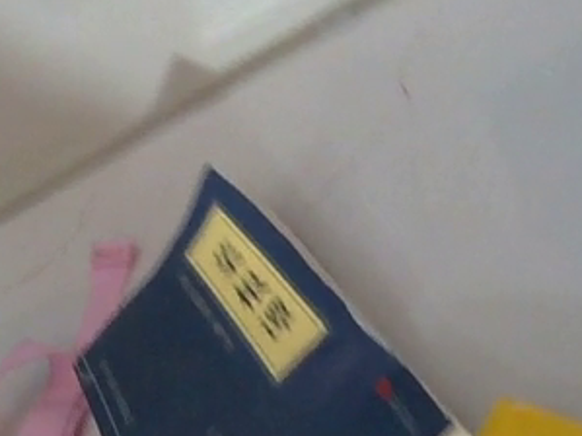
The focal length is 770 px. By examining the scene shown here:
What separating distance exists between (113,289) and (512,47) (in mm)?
245

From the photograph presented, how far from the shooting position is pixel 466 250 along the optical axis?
317mm

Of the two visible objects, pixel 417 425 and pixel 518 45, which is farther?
pixel 518 45

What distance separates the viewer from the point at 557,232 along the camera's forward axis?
299mm

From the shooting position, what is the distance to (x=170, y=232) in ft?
1.42

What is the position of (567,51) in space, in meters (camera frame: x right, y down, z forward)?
(0.127, -0.076, 0.356)

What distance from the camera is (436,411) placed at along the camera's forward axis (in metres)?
0.26

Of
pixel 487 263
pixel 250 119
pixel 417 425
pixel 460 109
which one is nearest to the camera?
pixel 417 425

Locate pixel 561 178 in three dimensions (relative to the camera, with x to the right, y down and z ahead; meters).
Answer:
(0.112, -0.016, 0.314)

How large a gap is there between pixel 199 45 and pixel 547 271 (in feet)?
0.98

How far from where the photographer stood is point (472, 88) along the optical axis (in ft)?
1.23

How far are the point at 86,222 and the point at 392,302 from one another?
0.784 ft

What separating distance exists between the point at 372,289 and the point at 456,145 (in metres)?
0.08

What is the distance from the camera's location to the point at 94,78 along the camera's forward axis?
1.702ft

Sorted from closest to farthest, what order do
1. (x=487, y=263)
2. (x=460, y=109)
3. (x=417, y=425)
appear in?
(x=417, y=425) → (x=487, y=263) → (x=460, y=109)

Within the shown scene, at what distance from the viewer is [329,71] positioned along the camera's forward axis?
1.453 ft

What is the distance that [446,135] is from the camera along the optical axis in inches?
14.33

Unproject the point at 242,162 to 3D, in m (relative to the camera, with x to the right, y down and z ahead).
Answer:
(-0.027, -0.030, 0.435)

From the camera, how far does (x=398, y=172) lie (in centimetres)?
36.5

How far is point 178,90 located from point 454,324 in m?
0.30

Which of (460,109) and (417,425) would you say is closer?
(417,425)

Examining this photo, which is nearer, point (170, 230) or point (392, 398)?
point (392, 398)

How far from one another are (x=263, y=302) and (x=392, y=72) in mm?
154
